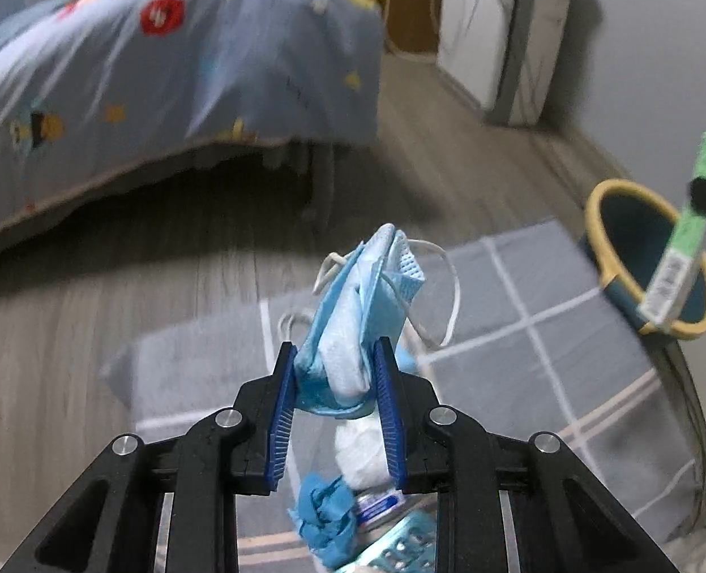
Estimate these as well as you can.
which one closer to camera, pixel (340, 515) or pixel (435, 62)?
Pixel (340, 515).
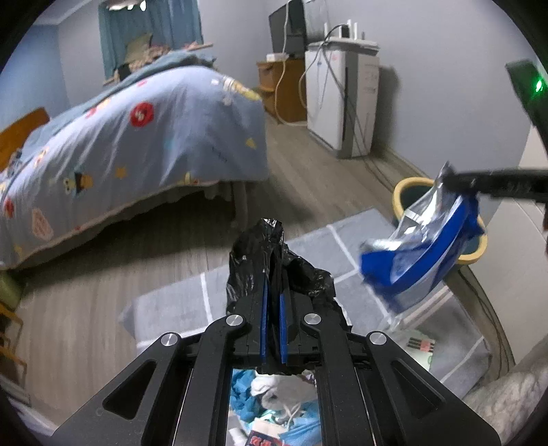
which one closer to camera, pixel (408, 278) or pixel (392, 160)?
Pixel (408, 278).
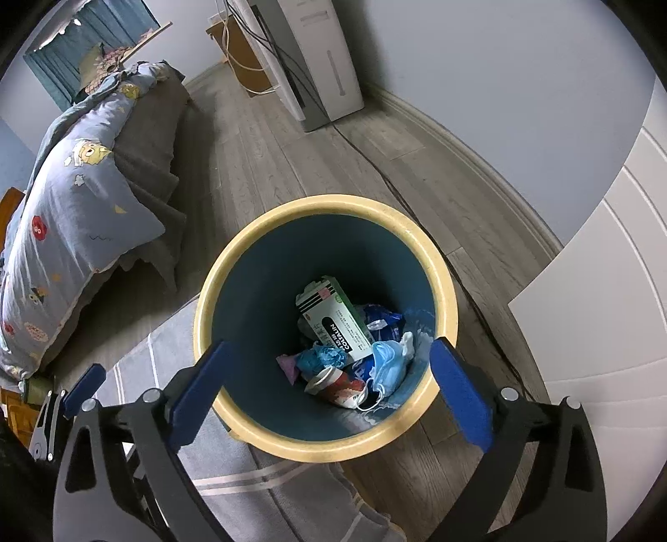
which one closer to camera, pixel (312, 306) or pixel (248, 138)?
Pixel (312, 306).
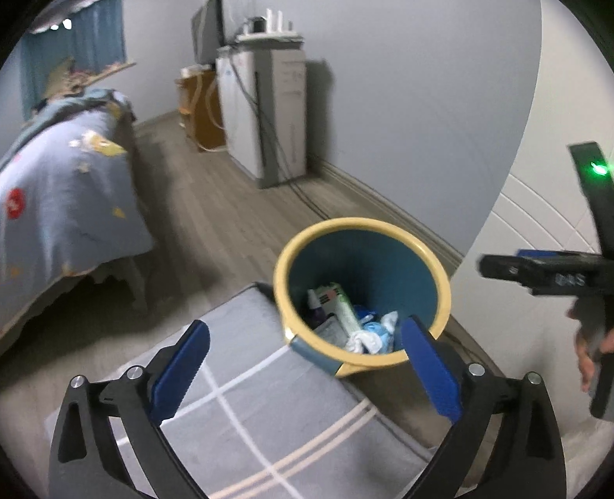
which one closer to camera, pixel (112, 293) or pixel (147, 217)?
Pixel (112, 293).
